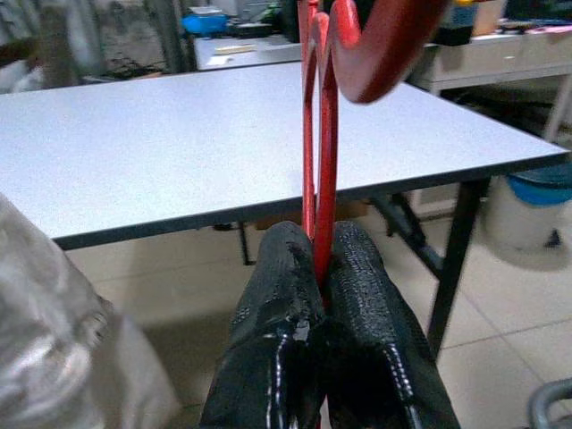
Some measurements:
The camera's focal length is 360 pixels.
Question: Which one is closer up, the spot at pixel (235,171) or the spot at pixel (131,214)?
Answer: spot at pixel (131,214)

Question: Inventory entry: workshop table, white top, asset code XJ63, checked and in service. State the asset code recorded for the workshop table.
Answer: The asset code recorded for the workshop table is XJ63.

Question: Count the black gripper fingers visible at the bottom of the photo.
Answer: Two gripper fingers.

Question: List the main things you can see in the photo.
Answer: In view are a curved red object, black gripper fingers, a white table with dark legs, a tiled floor, a pale crumpled item at the left, and a bin with a blue rim or liner.

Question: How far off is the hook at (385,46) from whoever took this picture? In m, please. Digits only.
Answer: 0.05

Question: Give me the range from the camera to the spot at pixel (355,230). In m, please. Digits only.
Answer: 0.08

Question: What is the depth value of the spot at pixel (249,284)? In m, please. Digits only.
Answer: 0.07

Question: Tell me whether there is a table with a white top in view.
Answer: Yes, a white-topped table is in view.

